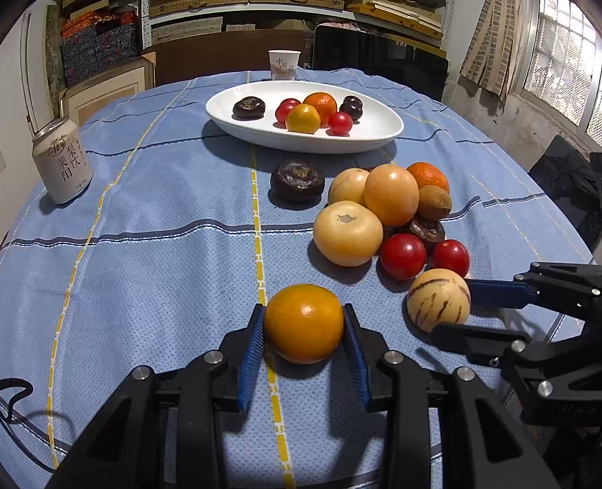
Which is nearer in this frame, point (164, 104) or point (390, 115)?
point (390, 115)

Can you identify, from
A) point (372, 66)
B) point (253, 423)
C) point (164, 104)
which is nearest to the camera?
point (253, 423)

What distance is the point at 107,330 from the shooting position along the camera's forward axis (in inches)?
4.21

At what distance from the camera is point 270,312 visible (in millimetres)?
102

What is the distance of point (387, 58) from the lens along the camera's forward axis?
1105 mm

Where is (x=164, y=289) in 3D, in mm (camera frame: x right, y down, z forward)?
(-83, 27, 132)

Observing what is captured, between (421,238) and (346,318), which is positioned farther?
(421,238)

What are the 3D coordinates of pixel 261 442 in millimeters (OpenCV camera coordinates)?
(-18, 90, 84)

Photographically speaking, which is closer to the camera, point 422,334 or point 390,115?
point 422,334

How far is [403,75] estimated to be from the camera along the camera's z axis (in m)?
1.194

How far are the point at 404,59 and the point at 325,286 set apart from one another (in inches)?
65.20

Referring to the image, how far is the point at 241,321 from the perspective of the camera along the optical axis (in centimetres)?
12.6

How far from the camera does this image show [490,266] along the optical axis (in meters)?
0.162

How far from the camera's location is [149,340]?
11.0 cm

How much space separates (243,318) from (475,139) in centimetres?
53.7

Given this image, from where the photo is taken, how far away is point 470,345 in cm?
8.9

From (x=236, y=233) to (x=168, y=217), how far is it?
0.199 feet

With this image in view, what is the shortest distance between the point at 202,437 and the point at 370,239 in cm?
12.5

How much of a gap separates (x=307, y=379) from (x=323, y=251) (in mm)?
73

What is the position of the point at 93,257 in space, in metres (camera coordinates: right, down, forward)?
(-0.161, 0.008, 0.140)

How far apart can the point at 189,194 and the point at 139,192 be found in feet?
0.193

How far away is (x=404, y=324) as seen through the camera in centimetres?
13.2

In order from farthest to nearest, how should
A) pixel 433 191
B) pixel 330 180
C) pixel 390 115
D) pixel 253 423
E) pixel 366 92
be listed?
pixel 366 92
pixel 390 115
pixel 330 180
pixel 433 191
pixel 253 423
